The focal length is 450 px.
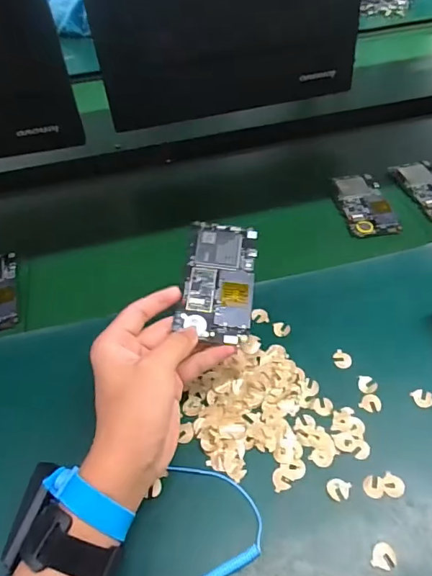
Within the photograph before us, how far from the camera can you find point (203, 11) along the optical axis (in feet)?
2.05

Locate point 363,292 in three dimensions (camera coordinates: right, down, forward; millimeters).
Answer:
(166, 5, 502)

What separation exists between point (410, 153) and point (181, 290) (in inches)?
73.90

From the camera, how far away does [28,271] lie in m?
0.56

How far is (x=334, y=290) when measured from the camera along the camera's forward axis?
508 mm

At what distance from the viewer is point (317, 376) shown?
43.9 centimetres

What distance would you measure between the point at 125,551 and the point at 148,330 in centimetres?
17.4

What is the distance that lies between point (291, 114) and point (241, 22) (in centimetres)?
37.6

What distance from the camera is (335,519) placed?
36.0 centimetres

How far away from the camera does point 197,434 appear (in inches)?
15.93

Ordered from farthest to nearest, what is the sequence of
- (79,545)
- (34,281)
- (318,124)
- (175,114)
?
1. (318,124)
2. (175,114)
3. (34,281)
4. (79,545)

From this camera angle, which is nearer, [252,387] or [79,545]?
[79,545]

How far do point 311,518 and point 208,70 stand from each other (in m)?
0.61

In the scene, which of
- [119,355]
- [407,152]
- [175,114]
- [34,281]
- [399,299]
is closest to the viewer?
[119,355]

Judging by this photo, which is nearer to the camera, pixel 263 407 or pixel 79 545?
pixel 79 545

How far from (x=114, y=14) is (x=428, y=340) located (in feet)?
1.81

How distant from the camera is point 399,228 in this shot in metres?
0.57

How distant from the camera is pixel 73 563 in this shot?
284 mm

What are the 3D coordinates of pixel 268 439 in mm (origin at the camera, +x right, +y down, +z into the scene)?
(47, 135, 399)

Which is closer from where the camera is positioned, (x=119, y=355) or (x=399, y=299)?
(x=119, y=355)

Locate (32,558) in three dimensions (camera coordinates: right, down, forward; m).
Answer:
(-0.117, 0.173, 0.286)

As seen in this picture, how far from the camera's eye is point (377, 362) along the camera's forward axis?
44.8cm

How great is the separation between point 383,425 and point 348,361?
67 millimetres
